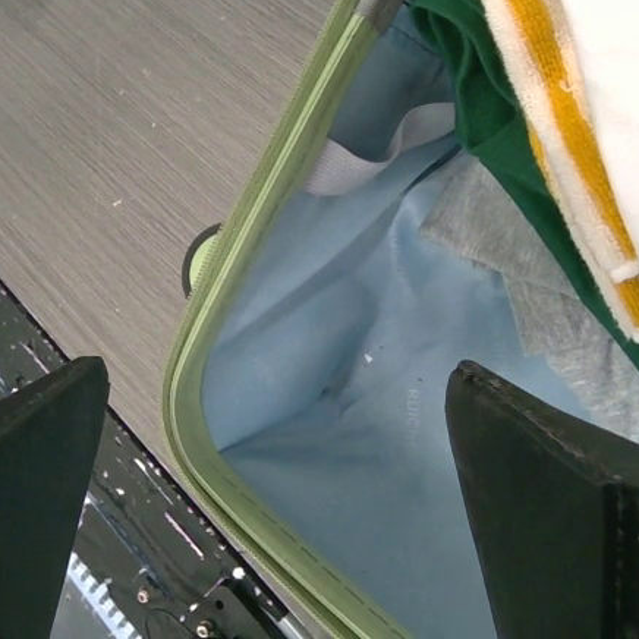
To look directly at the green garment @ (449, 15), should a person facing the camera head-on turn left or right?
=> Left
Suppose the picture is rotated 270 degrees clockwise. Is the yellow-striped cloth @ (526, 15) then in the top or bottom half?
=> Top
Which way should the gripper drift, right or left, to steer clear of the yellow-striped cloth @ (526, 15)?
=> Left
